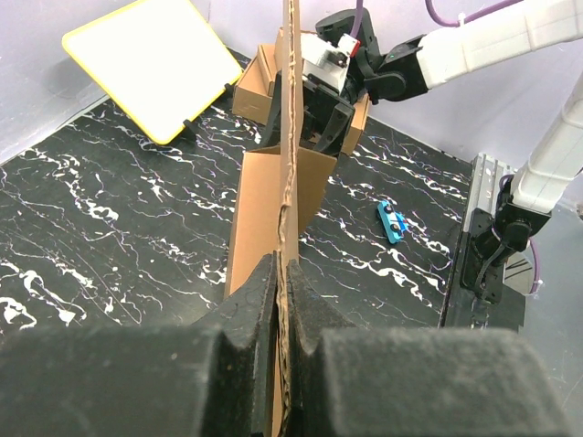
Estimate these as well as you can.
**Question:** Figure out whether the surface at [563, 347] or the surface at [241, 38] is nearer the camera. Reply in plain English.
**Answer:** Of the surface at [241, 38] and the surface at [563, 347], nearest the camera position is the surface at [563, 347].

**Question:** which of the surface at [512, 318] and the surface at [217, 46] does the camera see from farther away
Reply in plain English.
**Answer:** Between the surface at [512, 318] and the surface at [217, 46], the one lying at greater depth is the surface at [217, 46].

**Question:** Which one is closer to the lens, the surface at [577, 100] or the surface at [477, 376], in this image? Reply in plain English.
**Answer:** In the depth comparison of the surface at [577, 100] and the surface at [477, 376], the closer one is the surface at [477, 376].

